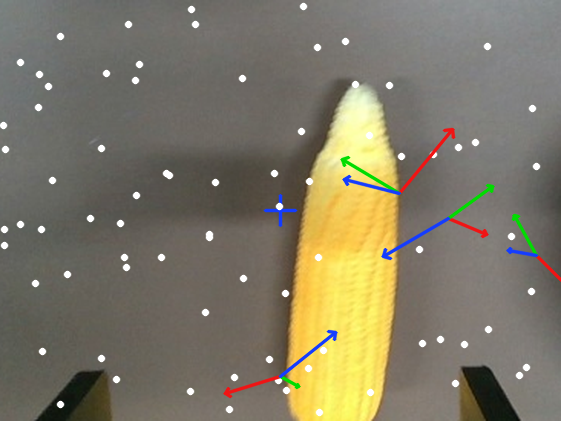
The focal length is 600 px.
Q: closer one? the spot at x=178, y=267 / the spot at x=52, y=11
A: The spot at x=52, y=11
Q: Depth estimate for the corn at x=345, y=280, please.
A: 26.6 cm
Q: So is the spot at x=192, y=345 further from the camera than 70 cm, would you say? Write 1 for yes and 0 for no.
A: 0
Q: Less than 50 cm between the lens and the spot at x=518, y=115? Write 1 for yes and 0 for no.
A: 1
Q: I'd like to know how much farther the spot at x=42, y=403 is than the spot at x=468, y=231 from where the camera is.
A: 6.6 cm
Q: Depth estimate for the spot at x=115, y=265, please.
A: 31.9 cm
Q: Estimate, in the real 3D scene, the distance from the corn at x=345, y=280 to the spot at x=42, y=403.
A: 20.7 cm
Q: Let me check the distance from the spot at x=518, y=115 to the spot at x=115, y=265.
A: 21.6 cm
